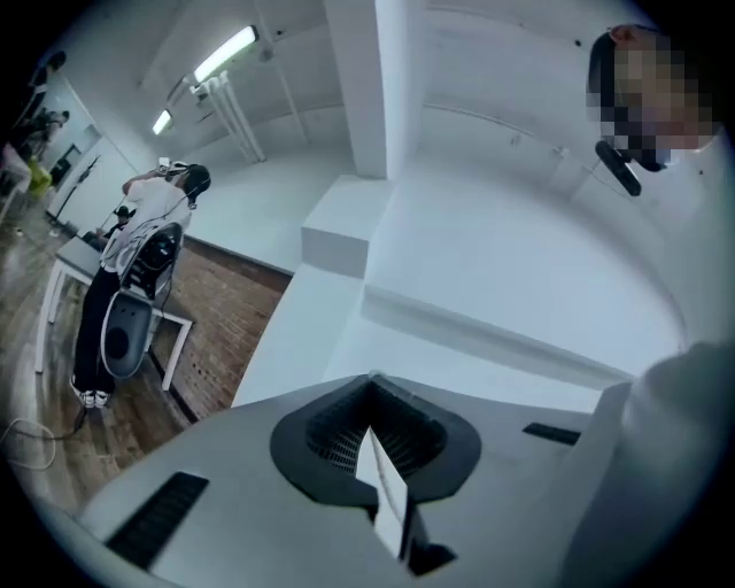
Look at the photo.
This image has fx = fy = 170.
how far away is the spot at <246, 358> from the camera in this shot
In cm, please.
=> Maybe 103.3 cm.
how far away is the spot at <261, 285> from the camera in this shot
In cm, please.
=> Maybe 126.2 cm.
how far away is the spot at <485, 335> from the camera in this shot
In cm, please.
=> Maybe 92.9 cm.
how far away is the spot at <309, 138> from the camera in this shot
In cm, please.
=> Maybe 178.2 cm.
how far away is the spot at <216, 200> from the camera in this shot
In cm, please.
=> Maybe 168.1 cm.
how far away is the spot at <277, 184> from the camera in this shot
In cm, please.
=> Maybe 156.4 cm.
